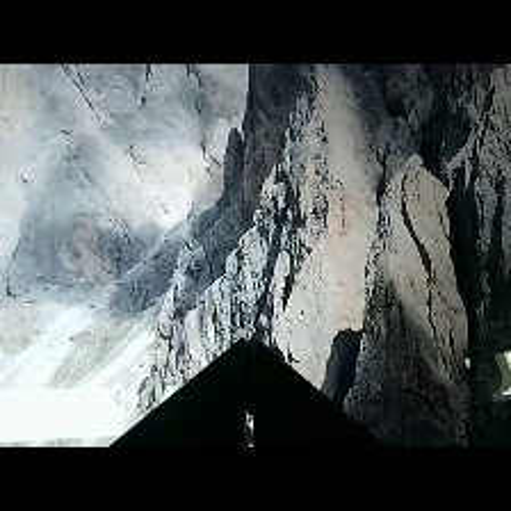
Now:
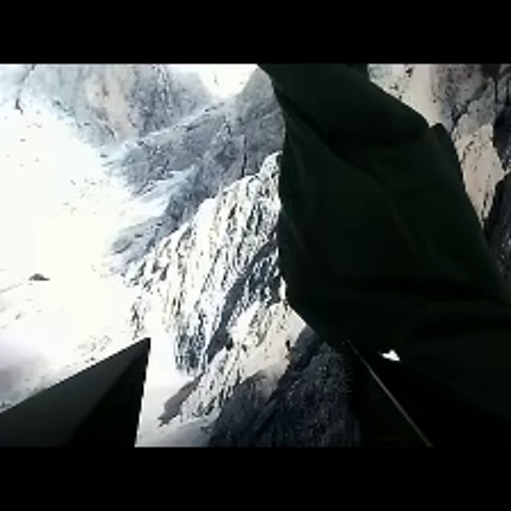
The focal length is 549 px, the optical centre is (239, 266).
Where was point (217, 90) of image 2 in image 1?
[169, 217]
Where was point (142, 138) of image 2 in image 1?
[119, 280]
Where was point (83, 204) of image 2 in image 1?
[87, 353]
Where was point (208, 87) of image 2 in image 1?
[160, 218]
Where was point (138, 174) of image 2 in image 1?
[125, 312]
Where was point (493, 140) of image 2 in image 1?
[424, 168]
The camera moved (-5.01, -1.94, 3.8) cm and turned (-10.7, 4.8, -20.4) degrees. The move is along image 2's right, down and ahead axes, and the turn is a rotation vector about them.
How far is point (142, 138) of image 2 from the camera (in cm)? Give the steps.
In image 1: (119, 280)
Lens distortion: small
With the camera's turn undone = (119, 280) rotated by (10.7, -4.8, 20.4) degrees = (89, 125)
Shift in x = 89 - 142 = -53 px
Pixels from centre = 89 - 239 = -150 px
Depth = (focal length * move right - pixels from centre * move ahead) / shift = (549 * (-5.01) - (-150) * 3.8) / (-53) = (-2750.49 - (-570)) / (-53) = -2180.49 / (-53) = 41.1 cm
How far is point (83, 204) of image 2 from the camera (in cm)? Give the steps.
In image 1: (87, 353)
Lens distortion: small
With the camera's turn undone = (87, 353) rotated by (10.7, -4.8, 20.4) degrees = (34, 185)
Shift in x = 34 - 83 = -49 px
Pixels from centre = 34 - 239 = -205 px
Depth = (focal length * move right - pixels from centre * move ahead) / shift = (549 * (-5.01) - (-205) * 3.8) / (-49) = (-2750.49 - (-779)) / (-49) = -1971.49 / (-49) = 40.2 cm
